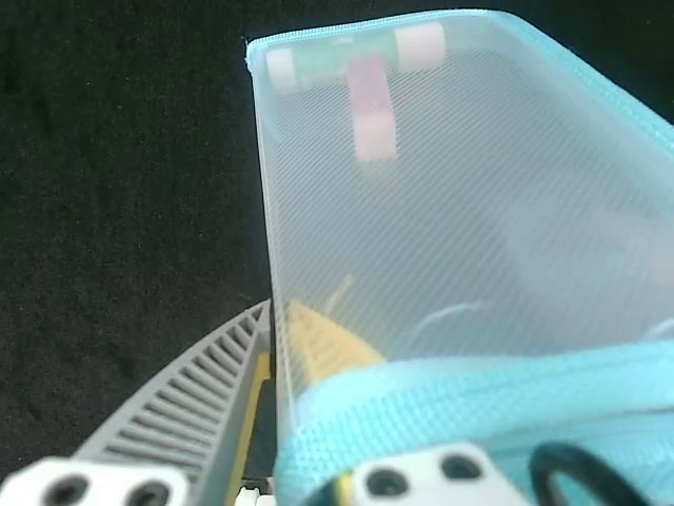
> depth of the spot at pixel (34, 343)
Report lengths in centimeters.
25.4
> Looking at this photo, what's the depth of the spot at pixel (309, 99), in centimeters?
20.6
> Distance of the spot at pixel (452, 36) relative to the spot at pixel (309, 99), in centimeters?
6.4
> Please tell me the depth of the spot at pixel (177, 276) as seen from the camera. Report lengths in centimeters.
24.4
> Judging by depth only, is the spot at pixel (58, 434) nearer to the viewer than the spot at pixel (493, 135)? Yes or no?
No.
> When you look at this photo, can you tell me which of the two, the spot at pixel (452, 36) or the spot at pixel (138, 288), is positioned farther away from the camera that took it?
spot at pixel (138, 288)
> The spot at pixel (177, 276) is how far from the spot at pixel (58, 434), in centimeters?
11.8
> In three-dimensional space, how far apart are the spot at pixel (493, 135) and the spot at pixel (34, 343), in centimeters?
24.8
